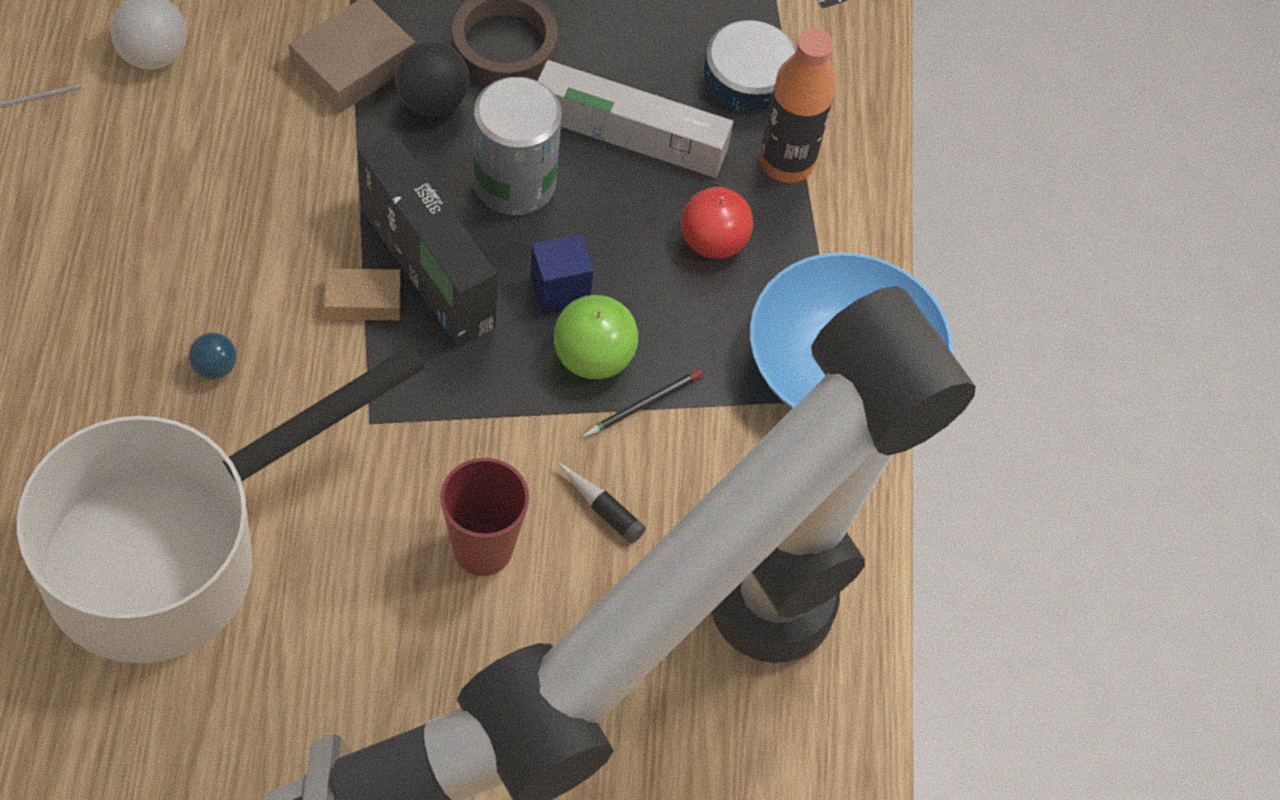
(1) Can you measure point [713, 422] to the bottle at [799, 109]?
Solution: 28cm
(2) Give the depth of the block at [560, 272] relative to the camera.
Solution: 177cm
(3) Give me the range from the camera to the marker at [608, 508].
Solution: 171cm
(4) For this image, determine the depth of the box at [350, 54].
Solution: 189cm
(5) which one closer to camera, point [921, 141] or point [204, 633]?
Solution: point [204, 633]
(6) How far does the camera sit from the bottle at [799, 109]?
Solution: 181cm
(7) Pick the farther one: point [816, 523] or point [454, 450].
Solution: point [454, 450]
(8) Please report the distance between the lens and point [713, 422].
Solution: 178cm
